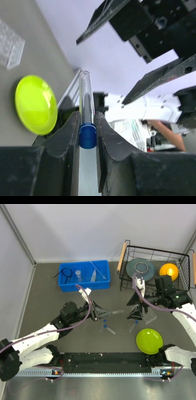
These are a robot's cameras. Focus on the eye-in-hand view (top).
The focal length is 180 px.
[request] When you look at this picture and think about how far things are from the camera, which would you say is nearer, the lime-green plate at 35,104 or point 138,59?
[reply] Looks like the lime-green plate at 35,104.
[request] When you look at this picture and think about how far things are from the camera, which would you say is nearer, point 115,74 or point 55,70?
[reply] Looks like point 55,70.
[request] When you look at this picture and think about how far things are from the camera, which would you say is nearer, point 46,25 or point 48,127?
[reply] Looks like point 48,127.
[request] When you look at this picture and think about how far things are from the camera, which would you say is nearer, point 159,48 or point 21,104?
[reply] Looks like point 159,48.
